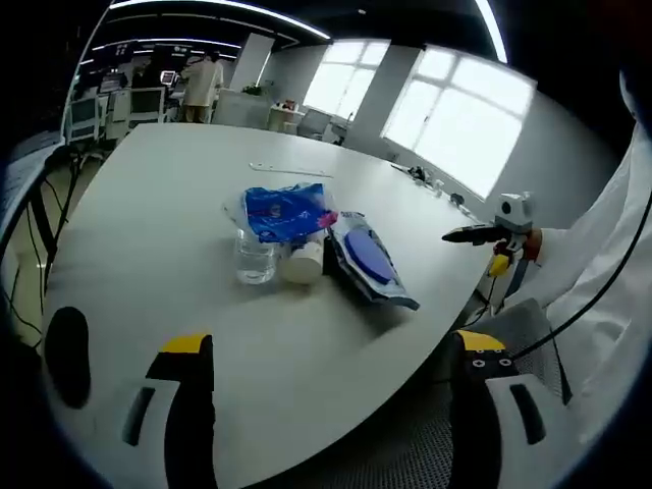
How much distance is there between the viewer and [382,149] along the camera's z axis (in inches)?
111.52

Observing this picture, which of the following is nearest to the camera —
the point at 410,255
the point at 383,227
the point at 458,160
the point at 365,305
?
the point at 365,305

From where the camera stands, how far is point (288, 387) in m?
0.168

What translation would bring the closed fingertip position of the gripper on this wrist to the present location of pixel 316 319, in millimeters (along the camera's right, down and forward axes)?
(-18, 43, 124)

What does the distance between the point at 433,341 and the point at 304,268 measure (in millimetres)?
229

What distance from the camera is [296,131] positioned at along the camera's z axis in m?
3.008

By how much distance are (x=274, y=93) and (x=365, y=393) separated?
6397mm

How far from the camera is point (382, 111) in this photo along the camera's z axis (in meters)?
2.710

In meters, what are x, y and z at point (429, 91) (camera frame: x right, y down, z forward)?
(1.304, -2.045, 2.157)

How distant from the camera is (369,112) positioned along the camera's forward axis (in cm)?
286.6

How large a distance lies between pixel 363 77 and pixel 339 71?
0.682 metres

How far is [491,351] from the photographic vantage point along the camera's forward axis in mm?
72

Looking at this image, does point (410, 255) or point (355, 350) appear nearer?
point (355, 350)

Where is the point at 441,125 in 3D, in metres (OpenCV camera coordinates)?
(1.375, -1.475, 2.176)

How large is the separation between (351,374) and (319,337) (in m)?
0.057

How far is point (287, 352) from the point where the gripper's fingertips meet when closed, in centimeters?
10.8

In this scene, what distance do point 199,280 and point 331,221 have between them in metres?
0.190

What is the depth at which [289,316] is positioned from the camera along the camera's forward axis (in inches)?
9.36

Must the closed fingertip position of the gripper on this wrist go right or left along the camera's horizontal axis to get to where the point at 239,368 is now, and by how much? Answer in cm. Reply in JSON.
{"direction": "left", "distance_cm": 8.5}

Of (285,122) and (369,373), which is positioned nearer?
(369,373)

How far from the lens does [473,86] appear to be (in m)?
1.703

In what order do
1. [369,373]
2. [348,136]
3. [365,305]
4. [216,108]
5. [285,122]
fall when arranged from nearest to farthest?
[369,373] < [365,305] < [216,108] < [285,122] < [348,136]

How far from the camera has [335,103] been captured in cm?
338.2

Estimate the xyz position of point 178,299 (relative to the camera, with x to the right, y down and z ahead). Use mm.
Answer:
(-171, 63, 188)

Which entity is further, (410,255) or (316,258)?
(410,255)

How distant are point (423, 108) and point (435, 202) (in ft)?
6.573

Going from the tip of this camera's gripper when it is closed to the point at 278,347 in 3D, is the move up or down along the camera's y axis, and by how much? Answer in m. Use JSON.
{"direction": "down", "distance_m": 0.059}
